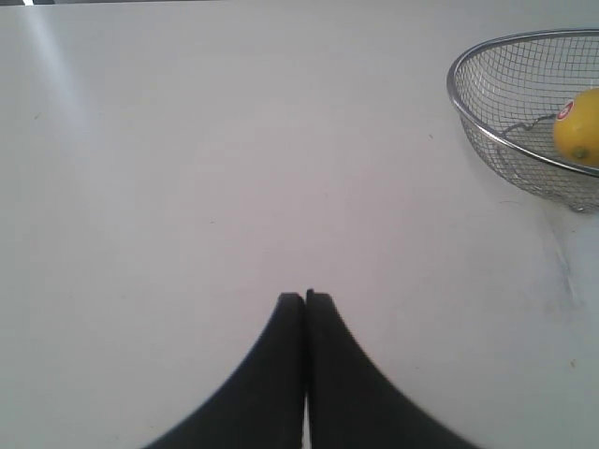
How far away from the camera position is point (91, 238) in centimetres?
30.9

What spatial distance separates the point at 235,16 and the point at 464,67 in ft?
1.172

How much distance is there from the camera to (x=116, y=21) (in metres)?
0.606

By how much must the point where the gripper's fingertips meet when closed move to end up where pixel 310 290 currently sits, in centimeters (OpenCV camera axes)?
(0.6, 1.9, 15.2)

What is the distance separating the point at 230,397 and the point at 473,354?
20.6 cm

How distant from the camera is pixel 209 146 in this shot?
39.3 cm

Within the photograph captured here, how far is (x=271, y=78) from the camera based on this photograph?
1.598ft

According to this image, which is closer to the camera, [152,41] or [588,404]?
[588,404]

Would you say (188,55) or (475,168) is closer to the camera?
(475,168)

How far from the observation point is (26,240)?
0.306 metres

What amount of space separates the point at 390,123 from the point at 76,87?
1.036 ft

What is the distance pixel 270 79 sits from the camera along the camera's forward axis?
19.04 inches

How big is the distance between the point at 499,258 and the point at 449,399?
0.356 feet

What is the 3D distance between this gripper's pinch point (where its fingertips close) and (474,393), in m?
0.151

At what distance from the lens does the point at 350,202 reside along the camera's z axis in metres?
0.339

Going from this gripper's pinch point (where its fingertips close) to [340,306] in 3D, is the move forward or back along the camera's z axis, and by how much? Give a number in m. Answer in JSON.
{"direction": "forward", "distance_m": 0.148}

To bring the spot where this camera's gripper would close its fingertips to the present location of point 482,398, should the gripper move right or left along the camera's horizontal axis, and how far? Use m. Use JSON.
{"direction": "right", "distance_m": 0.088}

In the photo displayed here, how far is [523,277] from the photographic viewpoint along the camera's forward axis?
0.286 m

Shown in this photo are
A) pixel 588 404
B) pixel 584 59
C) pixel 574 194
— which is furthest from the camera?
pixel 584 59

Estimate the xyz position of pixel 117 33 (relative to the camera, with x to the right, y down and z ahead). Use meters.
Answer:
(-0.223, -0.212, 0.576)

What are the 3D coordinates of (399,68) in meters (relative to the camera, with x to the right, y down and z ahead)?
(0.110, -0.146, 0.500)

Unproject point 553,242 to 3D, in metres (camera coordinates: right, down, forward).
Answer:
(0.170, 0.026, 0.308)

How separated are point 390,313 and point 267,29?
0.435 meters

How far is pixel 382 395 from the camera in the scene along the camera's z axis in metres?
0.073

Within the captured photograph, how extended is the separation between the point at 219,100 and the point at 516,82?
0.903 feet

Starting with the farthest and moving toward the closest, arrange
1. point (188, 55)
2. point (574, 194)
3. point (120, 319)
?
point (188, 55)
point (574, 194)
point (120, 319)

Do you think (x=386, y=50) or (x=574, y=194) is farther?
(x=386, y=50)
